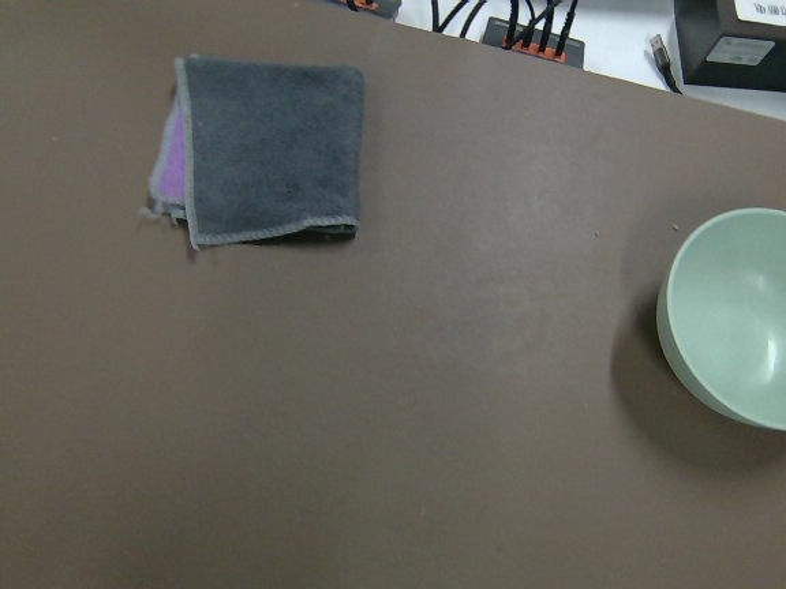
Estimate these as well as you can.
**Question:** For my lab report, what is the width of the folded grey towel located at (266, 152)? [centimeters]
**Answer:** Something like 12.8 cm.

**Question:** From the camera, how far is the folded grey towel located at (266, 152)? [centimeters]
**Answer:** Looks like 40.9 cm.

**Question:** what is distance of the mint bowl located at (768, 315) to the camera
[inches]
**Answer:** It's 15.9 in away.

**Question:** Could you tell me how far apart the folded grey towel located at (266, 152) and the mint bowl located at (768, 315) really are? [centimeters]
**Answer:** About 34.0 cm apart.

